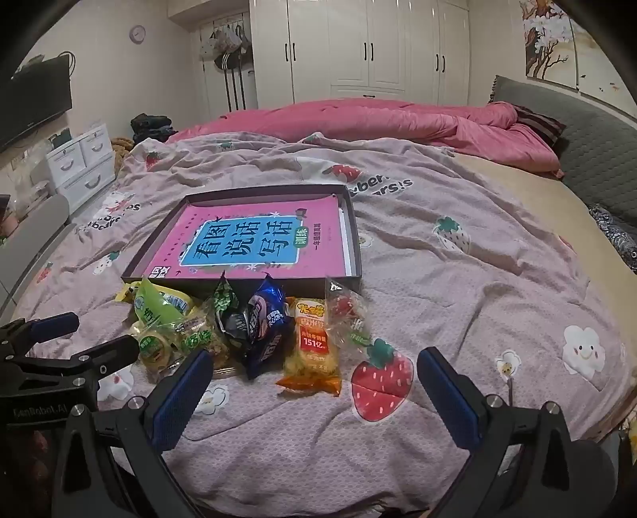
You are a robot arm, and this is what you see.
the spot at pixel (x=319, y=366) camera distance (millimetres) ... 176
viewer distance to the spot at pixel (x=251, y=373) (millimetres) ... 196
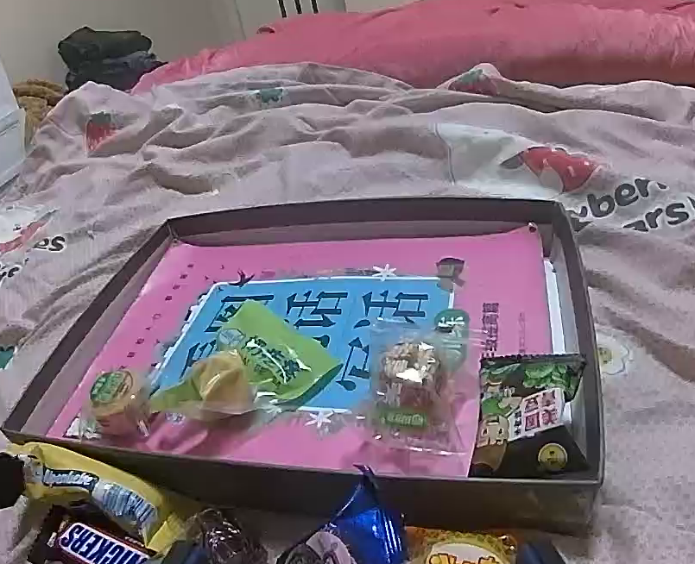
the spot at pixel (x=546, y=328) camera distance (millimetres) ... 271
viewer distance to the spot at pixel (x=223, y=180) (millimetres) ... 525
